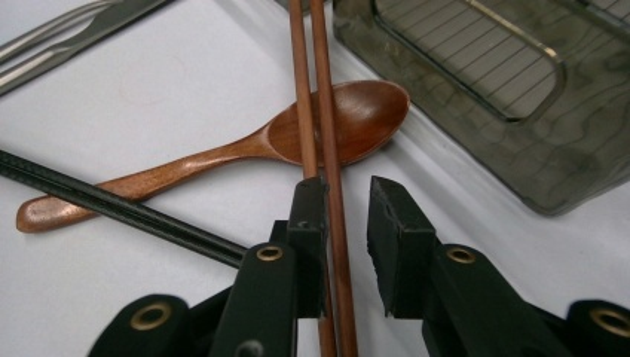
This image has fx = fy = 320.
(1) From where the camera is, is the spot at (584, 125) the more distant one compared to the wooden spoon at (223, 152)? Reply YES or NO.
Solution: NO
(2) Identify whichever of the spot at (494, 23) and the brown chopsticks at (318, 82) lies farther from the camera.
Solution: brown chopsticks at (318, 82)
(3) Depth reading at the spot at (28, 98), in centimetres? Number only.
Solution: 18.6
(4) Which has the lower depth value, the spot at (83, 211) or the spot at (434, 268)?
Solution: spot at (434, 268)
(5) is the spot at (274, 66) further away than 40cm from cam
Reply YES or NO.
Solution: NO
